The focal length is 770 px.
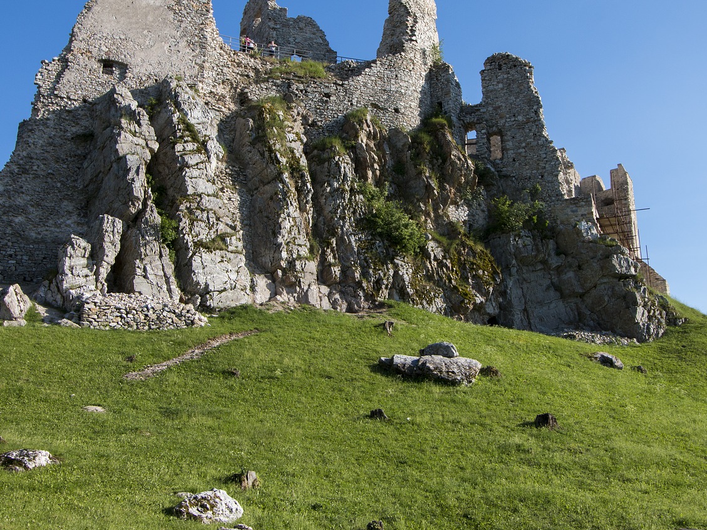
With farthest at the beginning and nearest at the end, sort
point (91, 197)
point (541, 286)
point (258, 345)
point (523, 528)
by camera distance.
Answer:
1. point (541, 286)
2. point (91, 197)
3. point (258, 345)
4. point (523, 528)

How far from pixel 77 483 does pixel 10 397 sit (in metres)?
6.22

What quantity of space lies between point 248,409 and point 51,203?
16.4 m

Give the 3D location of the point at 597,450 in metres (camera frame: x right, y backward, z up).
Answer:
(6.51, -20.47, -4.94)

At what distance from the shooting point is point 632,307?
3680 centimetres

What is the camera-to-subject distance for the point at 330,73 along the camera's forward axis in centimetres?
4223

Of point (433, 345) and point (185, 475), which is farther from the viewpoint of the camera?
point (433, 345)

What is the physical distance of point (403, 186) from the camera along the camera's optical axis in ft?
131

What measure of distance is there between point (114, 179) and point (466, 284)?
16795 mm

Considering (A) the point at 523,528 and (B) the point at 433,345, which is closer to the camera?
(A) the point at 523,528

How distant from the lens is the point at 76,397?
21.0m

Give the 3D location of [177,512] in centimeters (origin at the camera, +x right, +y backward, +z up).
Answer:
(-326, -1456, -459)

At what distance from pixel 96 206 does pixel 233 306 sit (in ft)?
23.9

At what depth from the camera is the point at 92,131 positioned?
34554mm

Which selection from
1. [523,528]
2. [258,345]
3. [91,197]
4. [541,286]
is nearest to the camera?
[523,528]

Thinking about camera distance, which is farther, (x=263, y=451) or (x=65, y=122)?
(x=65, y=122)

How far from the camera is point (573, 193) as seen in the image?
146 ft

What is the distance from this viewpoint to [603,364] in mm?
30492

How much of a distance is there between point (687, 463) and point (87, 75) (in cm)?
2966

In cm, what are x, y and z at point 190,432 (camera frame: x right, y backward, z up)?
(-402, -1932, -414)

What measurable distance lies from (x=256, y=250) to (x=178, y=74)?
10.4 metres

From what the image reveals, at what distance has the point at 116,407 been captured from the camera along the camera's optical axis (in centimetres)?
2070

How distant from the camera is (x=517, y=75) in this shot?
4486cm
